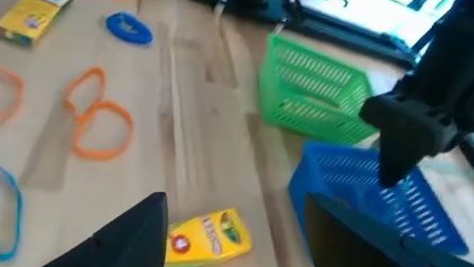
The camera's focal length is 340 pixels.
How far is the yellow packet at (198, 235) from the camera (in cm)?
26.8
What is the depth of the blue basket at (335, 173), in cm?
34.9
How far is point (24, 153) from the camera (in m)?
0.270
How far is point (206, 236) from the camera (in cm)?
27.3
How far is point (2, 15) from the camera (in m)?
0.353
